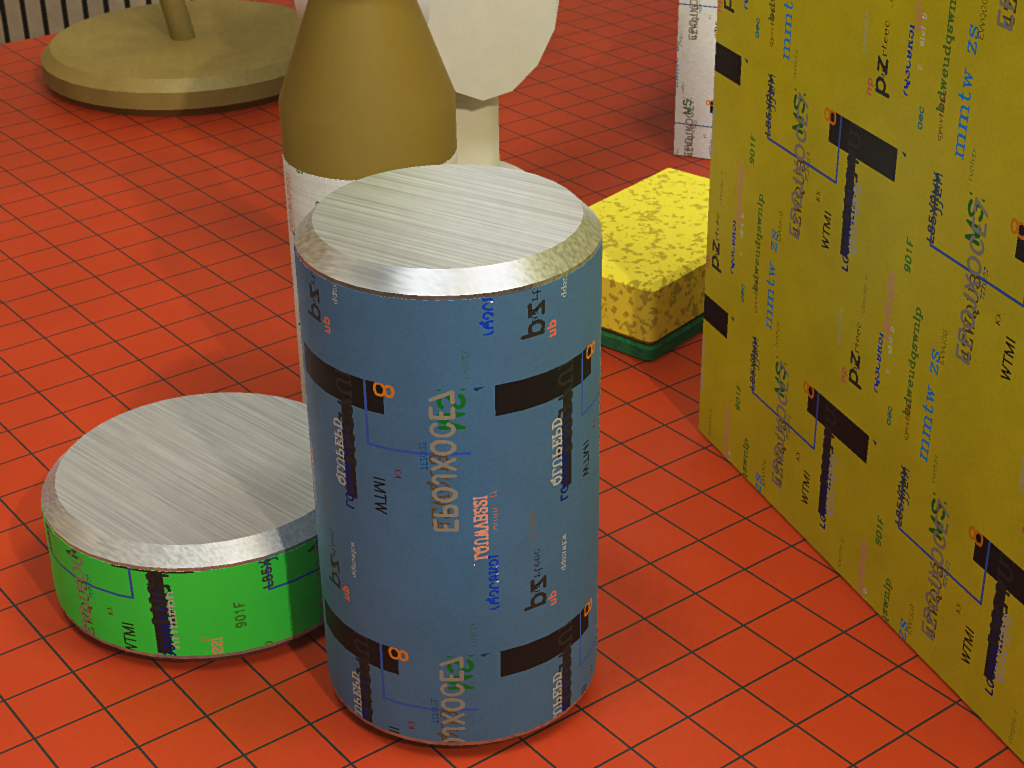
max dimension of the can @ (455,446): 13.3 centimetres
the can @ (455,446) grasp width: 6.4 centimetres
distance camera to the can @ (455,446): 35.1 centimetres
